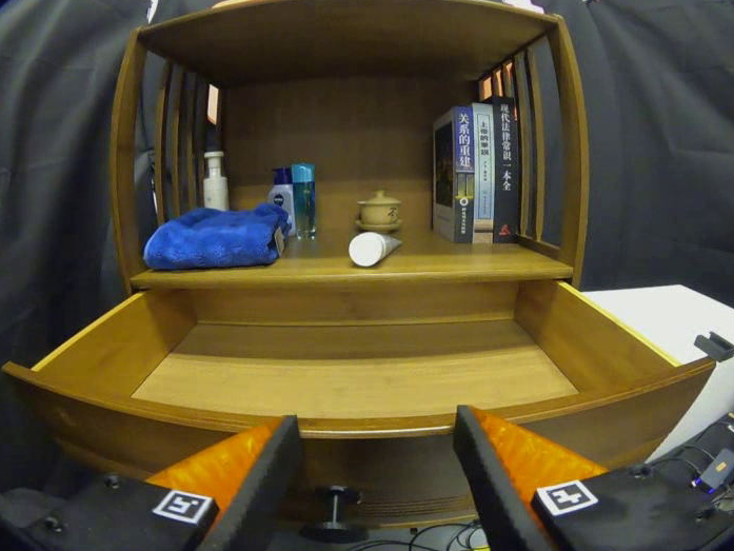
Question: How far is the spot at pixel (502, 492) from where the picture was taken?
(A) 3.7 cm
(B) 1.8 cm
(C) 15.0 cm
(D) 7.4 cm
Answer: D

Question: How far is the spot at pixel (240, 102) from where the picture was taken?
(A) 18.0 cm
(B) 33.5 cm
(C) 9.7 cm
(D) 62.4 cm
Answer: D

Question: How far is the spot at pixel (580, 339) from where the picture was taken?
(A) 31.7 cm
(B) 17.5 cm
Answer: A

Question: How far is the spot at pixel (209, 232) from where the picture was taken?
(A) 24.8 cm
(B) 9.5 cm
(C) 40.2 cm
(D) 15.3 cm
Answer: C

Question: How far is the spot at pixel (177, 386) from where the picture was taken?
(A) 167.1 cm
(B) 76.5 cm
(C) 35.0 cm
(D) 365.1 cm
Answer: C

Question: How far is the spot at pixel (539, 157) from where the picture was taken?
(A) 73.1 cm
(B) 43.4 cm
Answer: B

